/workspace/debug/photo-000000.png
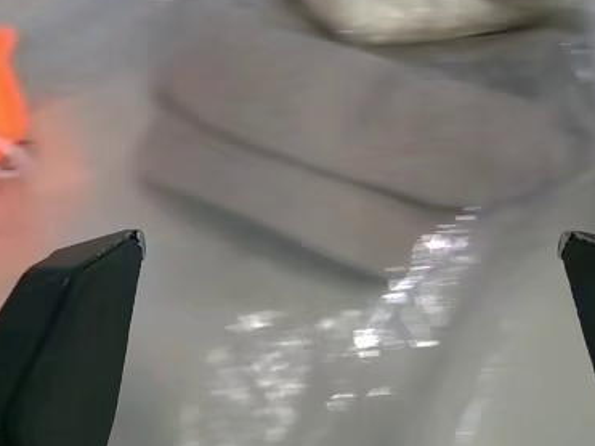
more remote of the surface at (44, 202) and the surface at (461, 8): The surface at (461, 8).
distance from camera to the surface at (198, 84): 10.8 in.
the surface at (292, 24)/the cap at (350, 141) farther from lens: The surface at (292, 24).
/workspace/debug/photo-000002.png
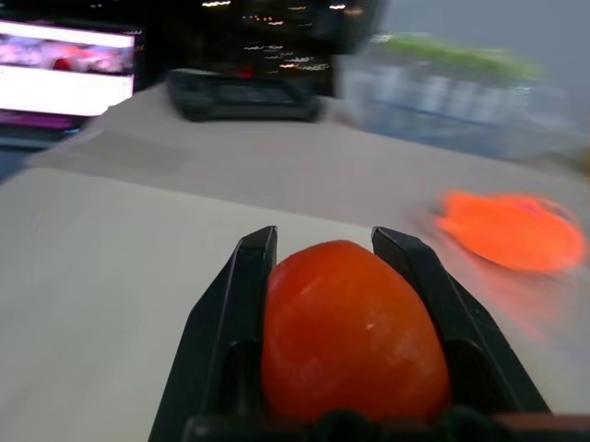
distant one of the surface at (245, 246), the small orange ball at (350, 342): The surface at (245, 246).
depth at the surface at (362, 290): 2.5 in.
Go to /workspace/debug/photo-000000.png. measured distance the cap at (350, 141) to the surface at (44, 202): 4.8 in.
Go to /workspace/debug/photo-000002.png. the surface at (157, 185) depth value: 12.0 in.
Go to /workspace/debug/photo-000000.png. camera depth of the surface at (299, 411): 7.7 in.
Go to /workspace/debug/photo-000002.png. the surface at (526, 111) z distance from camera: 18.1 in.
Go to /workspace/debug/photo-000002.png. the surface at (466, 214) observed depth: 11.2 in.
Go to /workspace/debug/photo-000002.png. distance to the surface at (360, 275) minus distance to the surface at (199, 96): -14.1 in.
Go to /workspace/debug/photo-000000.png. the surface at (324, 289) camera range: 8.9 in.
